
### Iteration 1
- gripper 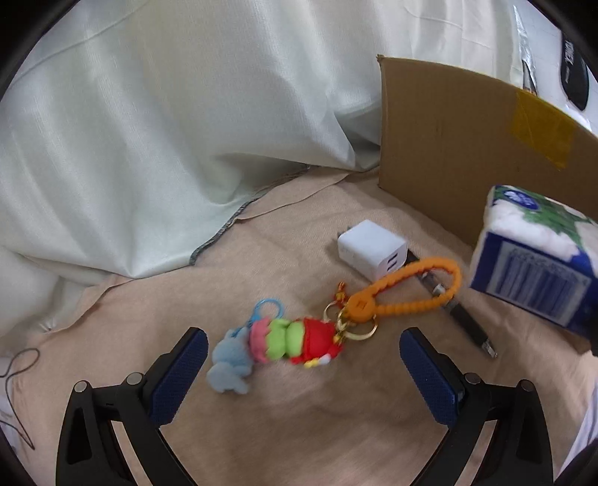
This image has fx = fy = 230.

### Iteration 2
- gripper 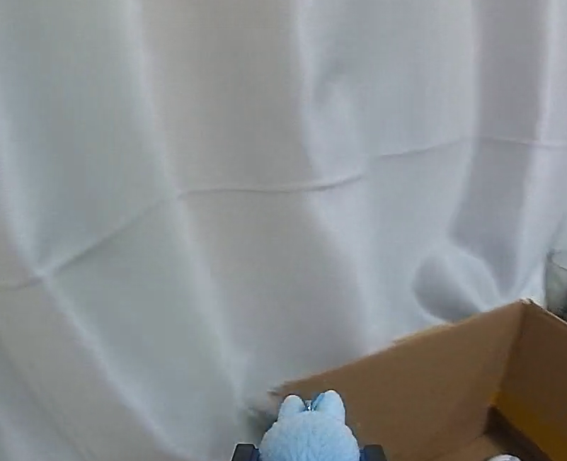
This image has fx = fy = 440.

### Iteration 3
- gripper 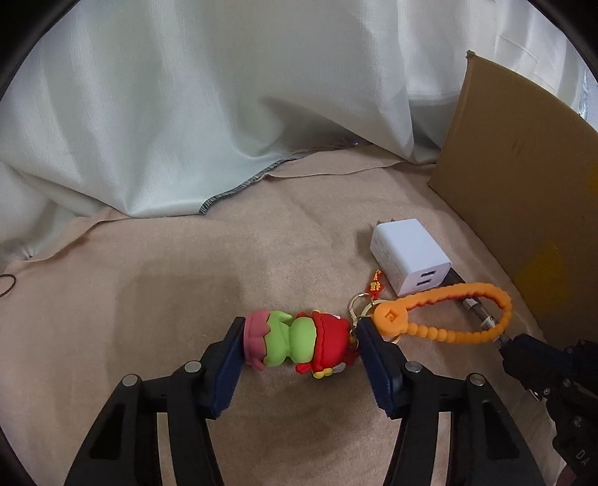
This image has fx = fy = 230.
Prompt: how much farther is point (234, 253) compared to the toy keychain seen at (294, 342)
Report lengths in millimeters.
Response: 59 millimeters

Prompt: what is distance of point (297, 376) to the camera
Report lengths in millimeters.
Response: 113 millimeters

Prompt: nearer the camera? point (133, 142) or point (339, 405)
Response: Point (339, 405)

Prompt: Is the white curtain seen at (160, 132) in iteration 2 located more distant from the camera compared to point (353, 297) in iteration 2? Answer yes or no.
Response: No

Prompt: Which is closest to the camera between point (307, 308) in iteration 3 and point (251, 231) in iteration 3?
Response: Point (307, 308) in iteration 3

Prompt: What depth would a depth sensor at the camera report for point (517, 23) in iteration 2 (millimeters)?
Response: 351 millimeters

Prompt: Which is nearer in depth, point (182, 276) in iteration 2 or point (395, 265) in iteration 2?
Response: Point (182, 276) in iteration 2

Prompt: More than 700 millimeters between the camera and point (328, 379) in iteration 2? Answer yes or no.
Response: No

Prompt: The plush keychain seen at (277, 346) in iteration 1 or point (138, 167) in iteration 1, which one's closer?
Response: The plush keychain seen at (277, 346) in iteration 1

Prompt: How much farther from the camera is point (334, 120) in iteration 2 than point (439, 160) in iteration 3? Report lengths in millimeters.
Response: 82 millimeters

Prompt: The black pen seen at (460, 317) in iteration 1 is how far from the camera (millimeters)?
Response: 141 millimeters

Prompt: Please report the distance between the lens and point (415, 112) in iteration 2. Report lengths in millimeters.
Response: 357 millimeters

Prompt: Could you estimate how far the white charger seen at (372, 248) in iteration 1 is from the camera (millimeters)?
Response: 169 millimeters

